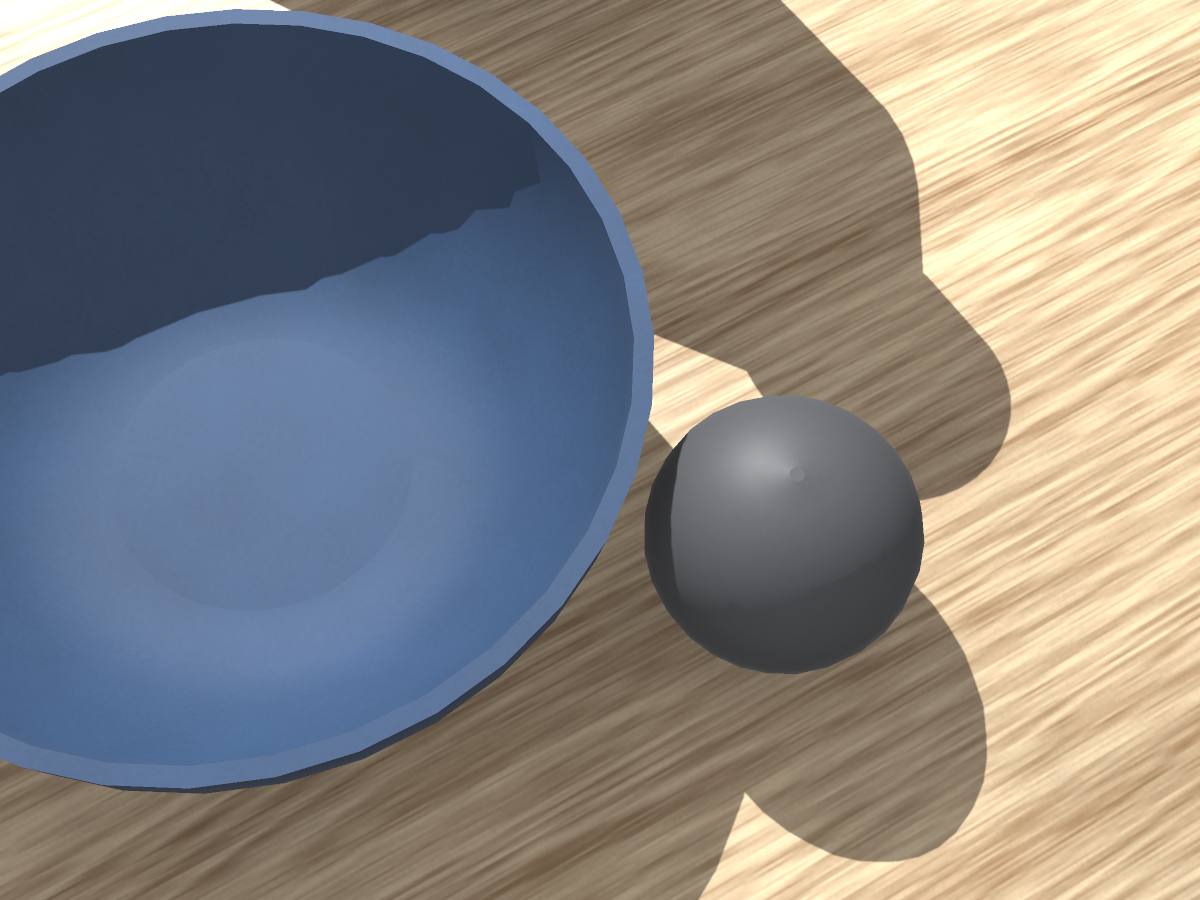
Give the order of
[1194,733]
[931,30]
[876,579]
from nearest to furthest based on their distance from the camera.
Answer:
[876,579], [1194,733], [931,30]

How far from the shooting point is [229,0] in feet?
1.11

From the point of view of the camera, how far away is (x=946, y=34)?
0.33 meters

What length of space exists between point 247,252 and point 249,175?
0.01m

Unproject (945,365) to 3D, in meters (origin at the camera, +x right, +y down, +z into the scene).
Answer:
(0.061, -0.015, 0.302)

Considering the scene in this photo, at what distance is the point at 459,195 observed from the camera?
0.29 metres

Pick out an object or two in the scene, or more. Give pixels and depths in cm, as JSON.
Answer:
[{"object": "ball", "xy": [783, 534], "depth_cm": 24.3}]

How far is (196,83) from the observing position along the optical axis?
28.8cm

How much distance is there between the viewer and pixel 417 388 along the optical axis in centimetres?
29.5

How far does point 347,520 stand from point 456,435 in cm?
2.3

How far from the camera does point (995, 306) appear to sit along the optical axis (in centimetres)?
30.7

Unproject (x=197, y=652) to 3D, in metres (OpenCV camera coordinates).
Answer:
(-0.064, 0.032, 0.273)

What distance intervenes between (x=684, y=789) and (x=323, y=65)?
13.2cm

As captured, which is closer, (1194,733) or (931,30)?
(1194,733)

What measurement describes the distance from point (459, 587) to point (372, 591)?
0.01 m

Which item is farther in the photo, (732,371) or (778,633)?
(732,371)

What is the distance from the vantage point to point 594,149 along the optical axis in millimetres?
322

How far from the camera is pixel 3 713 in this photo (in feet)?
0.80
